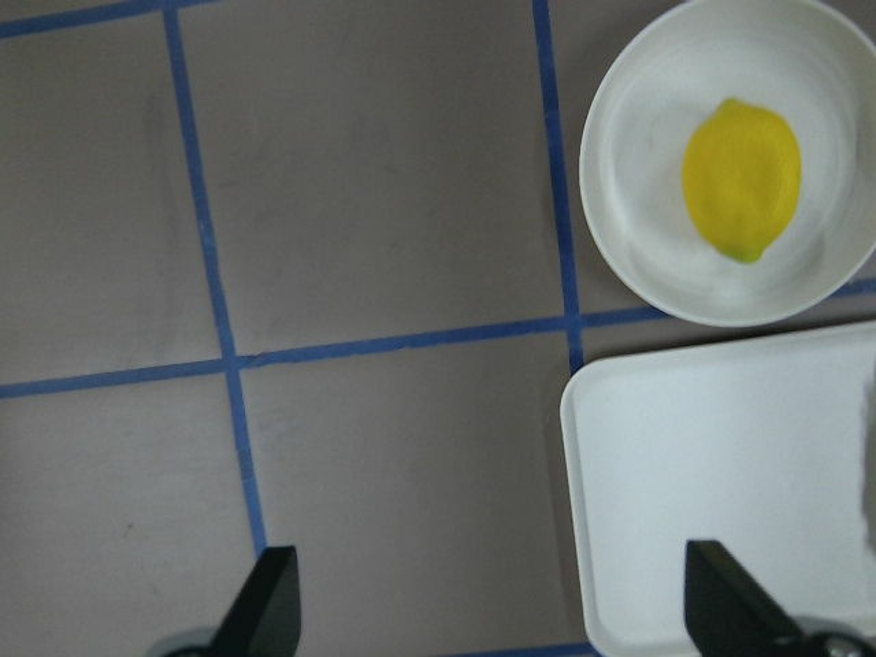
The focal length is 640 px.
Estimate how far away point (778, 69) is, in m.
0.40
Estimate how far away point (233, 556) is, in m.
0.46
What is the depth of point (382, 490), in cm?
45.1
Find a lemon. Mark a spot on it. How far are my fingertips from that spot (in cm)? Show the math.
Where the fingertips would meet: pixel (487, 557), depth ≈ 16.0 cm
Lemon: pixel (741, 171), depth ≈ 35.3 cm
Ahead = object depth − fingertip depth = 35.3 − 16.0 = 19.3 cm
Right of the fingertips ≈ 15.5 cm
Down from the fingertips ≈ -14.5 cm
Distance = √(ahead² + right² + down²) = √(19.3² + 15.5² + (-14.5)²) = 28.7 cm
